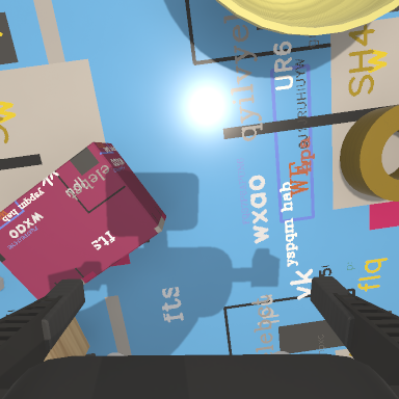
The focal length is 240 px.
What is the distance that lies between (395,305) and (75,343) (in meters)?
0.241

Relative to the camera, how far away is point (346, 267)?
7.09 inches

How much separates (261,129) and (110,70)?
0.328 feet

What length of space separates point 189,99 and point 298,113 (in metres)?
0.070

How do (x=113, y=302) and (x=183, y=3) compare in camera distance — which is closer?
(x=183, y=3)

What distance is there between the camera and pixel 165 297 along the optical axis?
17.8cm

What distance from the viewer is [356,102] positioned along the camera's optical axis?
15.6 centimetres

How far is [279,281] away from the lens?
0.180 meters

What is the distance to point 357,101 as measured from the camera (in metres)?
0.156

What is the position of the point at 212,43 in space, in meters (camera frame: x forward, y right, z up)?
(0.145, 0.008, 0.094)

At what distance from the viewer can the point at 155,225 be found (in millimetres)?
133

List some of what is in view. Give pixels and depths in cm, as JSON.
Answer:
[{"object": "box", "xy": [74, 221], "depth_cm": 13.0}]

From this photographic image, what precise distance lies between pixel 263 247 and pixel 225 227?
3.2 centimetres

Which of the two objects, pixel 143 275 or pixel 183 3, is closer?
pixel 183 3

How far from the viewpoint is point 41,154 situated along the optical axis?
15.2cm

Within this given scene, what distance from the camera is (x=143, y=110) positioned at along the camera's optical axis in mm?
150

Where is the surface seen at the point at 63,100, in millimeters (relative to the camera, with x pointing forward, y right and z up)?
(146, -84, 61)
